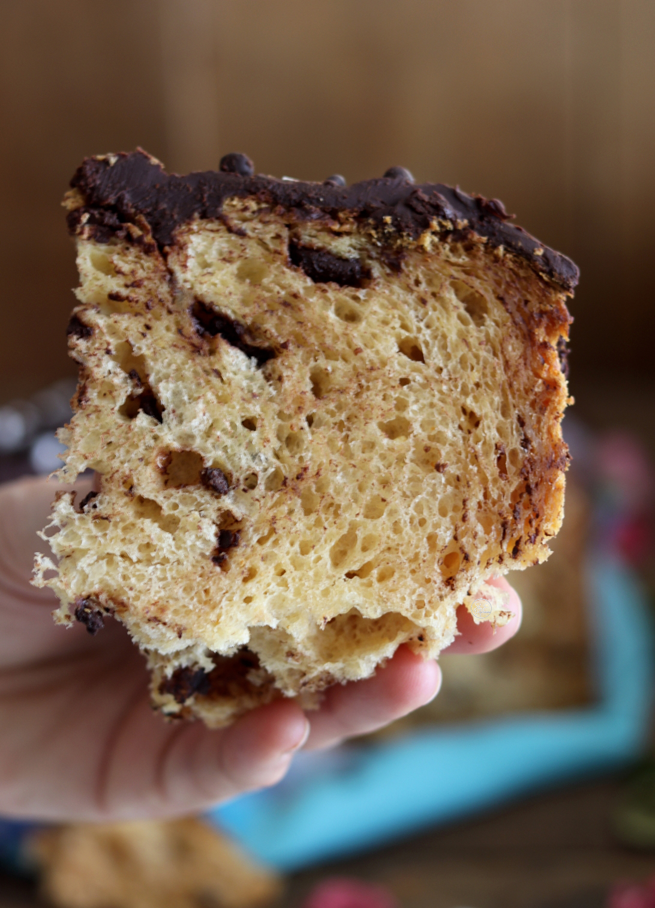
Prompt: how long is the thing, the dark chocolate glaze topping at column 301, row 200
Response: Based on the photo, the length of the dark chocolate glaze topping at column 301, row 200 is estimated at 98 mm.

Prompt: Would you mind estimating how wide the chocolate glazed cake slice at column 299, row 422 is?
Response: The true width of the chocolate glazed cake slice at column 299, row 422 is 101 mm.

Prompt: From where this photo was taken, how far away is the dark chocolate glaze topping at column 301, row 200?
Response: The distance from the camera to the dark chocolate glaze topping at column 301, row 200 is 239 mm.

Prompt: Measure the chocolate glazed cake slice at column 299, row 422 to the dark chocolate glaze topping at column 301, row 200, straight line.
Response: The estimated distance from the dark chocolate glaze topping at column 301, row 200 to the chocolate glazed cake slice at column 299, row 422 is 42 mm.

